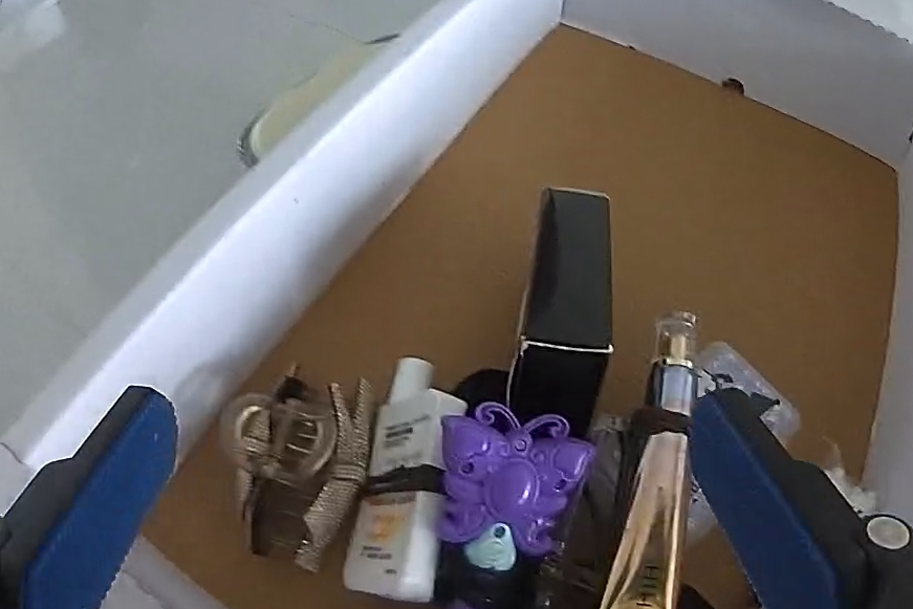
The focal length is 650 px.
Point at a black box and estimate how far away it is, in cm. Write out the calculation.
Location: (561, 359)
Edge pixels: (523, 303), (611, 319)
Size in pixels = √((611 - 523)² + (319 - 303)²) = 89 px
True size ≈ 3.0 cm
Distance from the camera = focal length × true size / size in pixels = 650 × 3.0 / 89 = 21.9 cm
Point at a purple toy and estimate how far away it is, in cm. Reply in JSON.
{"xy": [515, 477], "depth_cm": 18.1}
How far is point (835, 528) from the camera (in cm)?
6.1
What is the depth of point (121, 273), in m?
1.029
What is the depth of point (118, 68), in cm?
138.6
